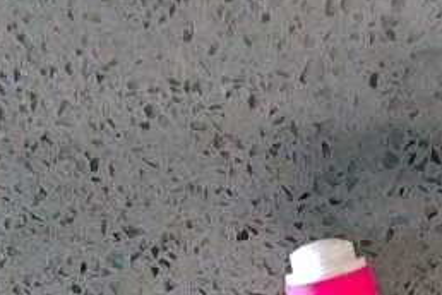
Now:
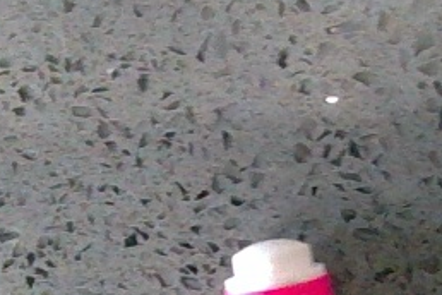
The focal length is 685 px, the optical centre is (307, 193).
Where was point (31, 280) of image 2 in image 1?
[156, 270]
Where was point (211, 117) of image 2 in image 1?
[312, 130]
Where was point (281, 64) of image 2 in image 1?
[372, 84]
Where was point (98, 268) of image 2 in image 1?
[214, 259]
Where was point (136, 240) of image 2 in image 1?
[247, 235]
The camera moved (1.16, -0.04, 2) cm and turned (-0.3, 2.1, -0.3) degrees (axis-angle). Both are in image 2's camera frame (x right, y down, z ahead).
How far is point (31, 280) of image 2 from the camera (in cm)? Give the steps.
Same point in image 1: (156, 270)
Lens distortion: small
Corrected for the turn = (156, 270) rotated by (0.3, -2.1, 0.3) degrees = (129, 266)
Disparity in x = 129 - 31 = 98 px
Pixels from centre = 129 - 307 = -178 px
Depth = (focal length × move right - pixels from centre × move ahead) / disparity = (685 × 1.16 - (-178) × 2) / 98 = (794.6 - (-356)) / 98 = 1150.6 / 98 = 11.7 cm
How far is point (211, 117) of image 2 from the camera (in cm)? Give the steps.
Same point in image 1: (312, 130)
Lens distortion: small
Corrected for the turn = (312, 130) rotated by (0.3, -2.1, 0.3) degrees = (287, 126)
Disparity in x = 287 - 211 = 76 px
Pixels from centre = 287 - 307 = -20 px
Depth = (focal length × move right - pixels from centre × move ahead) / disparity = (685 × 1.16 - (-20) × 2) / 76 = (794.6 - (-40)) / 76 = 834.6 / 76 = 11.0 cm
